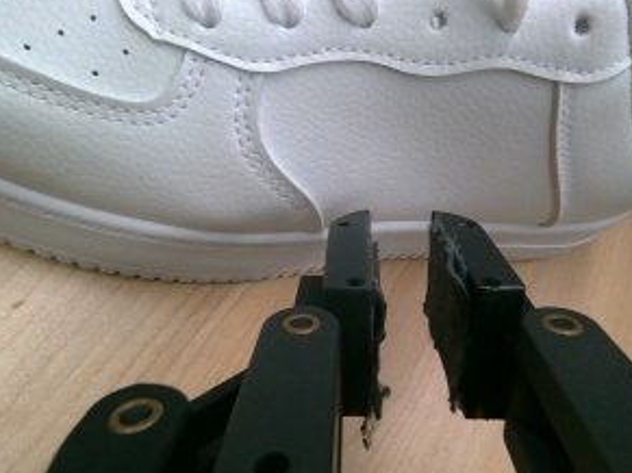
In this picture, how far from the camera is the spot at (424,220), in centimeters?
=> 12.6 cm
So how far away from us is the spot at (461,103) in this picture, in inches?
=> 4.3 in
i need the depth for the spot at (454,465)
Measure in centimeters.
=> 15.4 cm
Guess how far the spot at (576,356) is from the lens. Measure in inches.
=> 2.5 in
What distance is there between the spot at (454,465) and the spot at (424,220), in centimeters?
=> 8.8 cm
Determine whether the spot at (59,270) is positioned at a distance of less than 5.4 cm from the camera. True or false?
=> false
